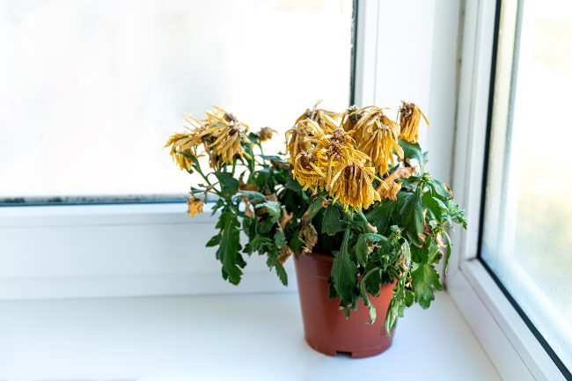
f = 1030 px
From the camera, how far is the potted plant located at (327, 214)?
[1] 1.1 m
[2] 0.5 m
[1]
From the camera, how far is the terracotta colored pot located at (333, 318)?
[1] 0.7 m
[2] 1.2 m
[2]
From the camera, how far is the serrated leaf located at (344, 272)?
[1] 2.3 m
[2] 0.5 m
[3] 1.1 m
[3]
